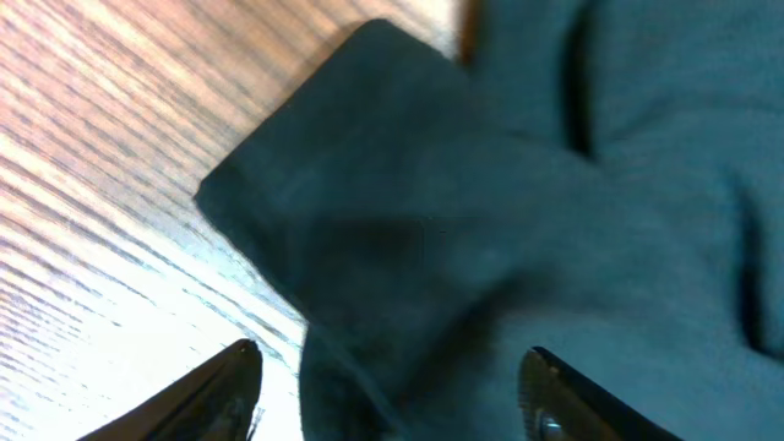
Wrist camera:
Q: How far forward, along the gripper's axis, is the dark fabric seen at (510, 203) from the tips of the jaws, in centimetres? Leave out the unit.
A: 4.6
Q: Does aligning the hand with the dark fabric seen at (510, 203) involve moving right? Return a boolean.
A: true
